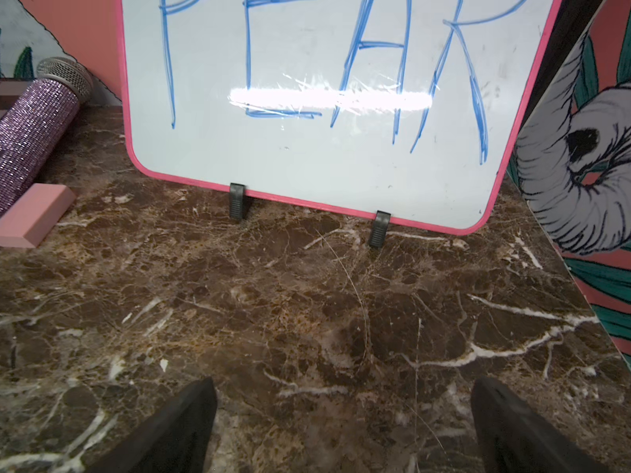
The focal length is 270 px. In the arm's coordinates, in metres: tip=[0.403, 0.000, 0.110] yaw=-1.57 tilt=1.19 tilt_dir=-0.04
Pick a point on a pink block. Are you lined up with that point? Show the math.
Pink block: pixel (28, 220)
Where the gripper would land if lowered straight down: (325, 437)
Offset right in the picture ≈ -0.258 m
Offset up in the picture ≈ 0.133 m
Picture right, in the arm's axes = (cos(yaw), sin(yaw)) = (cos(-1.57), sin(-1.57)) = (0.001, -1.000)
Picture up, in the arm's axes = (-sin(yaw), cos(yaw)) = (1.000, 0.001)
Move = offset right × picture right + offset up × picture up = -0.258 × (0.001, -1.000) + 0.133 × (1.000, 0.001) = (0.133, 0.258) m
Goal = tip + move = (0.403, 0.000) + (0.133, 0.258) = (0.536, 0.258) m
Distance to move = √(0.133² + 0.258²) = 0.290 m
Lined up (within 0.02 m)? 0.290 ≥ 0.02, so no
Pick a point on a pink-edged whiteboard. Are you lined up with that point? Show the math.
Pink-edged whiteboard: pixel (351, 107)
Where the gripper would land if lowered straight down: (325, 437)
Offset right in the picture ≈ 0.007 m
Offset up in the picture ≈ 0.200 m
Picture right, in the arm's axes = (cos(yaw), sin(yaw)) = (cos(-1.57), sin(-1.57)) = (0.001, -1.000)
Picture up, in the arm's axes = (-sin(yaw), cos(yaw)) = (1.000, 0.001)
Move = offset right × picture right + offset up × picture up = 0.007 × (0.001, -1.000) + 0.200 × (1.000, 0.001) = (0.200, -0.007) m
Goal = tip + move = (0.403, 0.000) + (0.200, -0.007) = (0.603, -0.007) m
Distance to move = √(0.200² + (-0.007)²) = 0.200 m
Lined up (within 0.02 m)? 0.200 ≥ 0.02, so no
